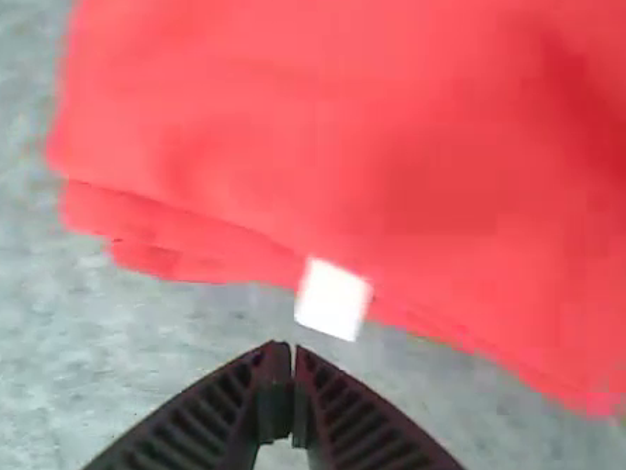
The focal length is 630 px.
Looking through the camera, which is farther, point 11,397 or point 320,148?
point 11,397

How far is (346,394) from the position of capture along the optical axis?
0.373ft

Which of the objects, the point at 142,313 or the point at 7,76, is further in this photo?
the point at 142,313

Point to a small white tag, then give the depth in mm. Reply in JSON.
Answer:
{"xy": [331, 296], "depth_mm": 168}

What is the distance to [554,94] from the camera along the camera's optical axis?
0.536 ft

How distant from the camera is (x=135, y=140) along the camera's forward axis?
158mm

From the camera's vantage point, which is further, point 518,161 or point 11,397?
point 11,397

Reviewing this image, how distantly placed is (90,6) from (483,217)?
0.370 ft

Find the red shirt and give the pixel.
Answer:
(429, 103)

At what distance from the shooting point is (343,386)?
0.119 metres

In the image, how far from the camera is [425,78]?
161mm

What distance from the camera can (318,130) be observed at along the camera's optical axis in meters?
0.161

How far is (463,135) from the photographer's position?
0.164 m

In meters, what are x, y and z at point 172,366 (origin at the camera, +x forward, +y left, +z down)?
(0.194, 0.043, 0.040)

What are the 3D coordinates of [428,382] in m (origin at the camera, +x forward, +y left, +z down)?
(0.193, -0.035, 0.045)

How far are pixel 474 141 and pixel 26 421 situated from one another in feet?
0.525

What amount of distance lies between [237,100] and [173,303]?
6.5 cm

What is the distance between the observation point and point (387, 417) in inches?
4.19
